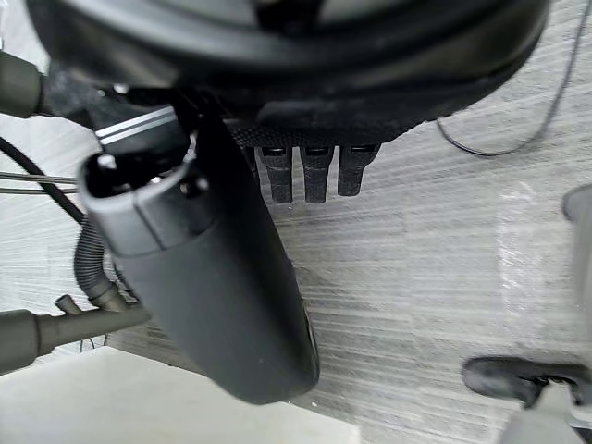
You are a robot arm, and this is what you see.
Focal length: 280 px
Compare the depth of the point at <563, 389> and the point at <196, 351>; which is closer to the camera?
point at <196, 351>
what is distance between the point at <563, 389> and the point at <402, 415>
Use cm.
29.1
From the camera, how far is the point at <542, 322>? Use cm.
47.8
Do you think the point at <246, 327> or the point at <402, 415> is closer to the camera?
point at <246, 327>
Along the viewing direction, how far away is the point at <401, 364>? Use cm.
59.5
